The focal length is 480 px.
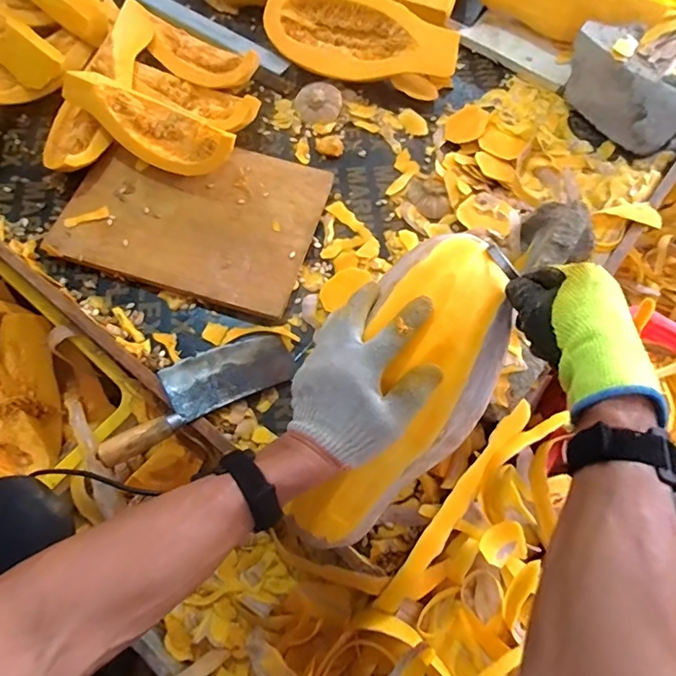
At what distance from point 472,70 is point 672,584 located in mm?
940

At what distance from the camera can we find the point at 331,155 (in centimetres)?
82.6

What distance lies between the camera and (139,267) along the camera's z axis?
2.301 ft

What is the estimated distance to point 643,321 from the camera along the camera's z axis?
2.335 feet

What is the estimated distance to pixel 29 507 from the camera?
439mm

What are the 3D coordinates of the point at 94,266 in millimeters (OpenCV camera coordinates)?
(-356, -105, 698)

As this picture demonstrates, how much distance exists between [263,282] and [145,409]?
24.1cm

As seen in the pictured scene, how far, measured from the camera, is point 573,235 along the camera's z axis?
62.4cm

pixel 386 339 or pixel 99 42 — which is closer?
pixel 386 339

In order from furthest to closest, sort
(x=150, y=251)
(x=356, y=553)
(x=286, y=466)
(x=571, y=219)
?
(x=150, y=251) > (x=571, y=219) > (x=356, y=553) > (x=286, y=466)

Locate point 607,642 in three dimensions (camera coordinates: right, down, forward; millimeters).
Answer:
(138, 155, 244)

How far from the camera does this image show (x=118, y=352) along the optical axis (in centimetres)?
62.9

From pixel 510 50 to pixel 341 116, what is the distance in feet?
1.238

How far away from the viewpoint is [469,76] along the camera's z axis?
3.027ft

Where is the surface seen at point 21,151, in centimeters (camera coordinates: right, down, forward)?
(-53.0, -31.3, 80.1)

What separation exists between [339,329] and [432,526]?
27.5cm

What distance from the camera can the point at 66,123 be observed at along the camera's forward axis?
2.568 feet

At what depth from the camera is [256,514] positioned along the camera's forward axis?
384mm

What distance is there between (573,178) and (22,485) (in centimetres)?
87.9

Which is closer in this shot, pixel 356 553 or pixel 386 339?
pixel 386 339

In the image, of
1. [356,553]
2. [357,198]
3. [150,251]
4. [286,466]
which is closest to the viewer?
[286,466]

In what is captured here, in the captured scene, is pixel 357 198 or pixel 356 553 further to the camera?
pixel 357 198

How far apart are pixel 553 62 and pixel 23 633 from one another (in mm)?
1101
